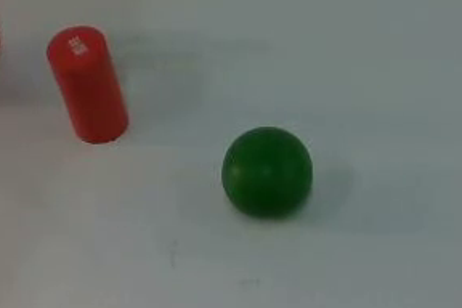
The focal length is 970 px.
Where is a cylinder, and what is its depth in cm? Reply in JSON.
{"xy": [77, 53], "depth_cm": 46.9}
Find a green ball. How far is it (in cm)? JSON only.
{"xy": [265, 167], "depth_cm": 45.1}
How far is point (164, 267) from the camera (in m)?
0.460
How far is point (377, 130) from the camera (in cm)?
50.8
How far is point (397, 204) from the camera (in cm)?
47.6
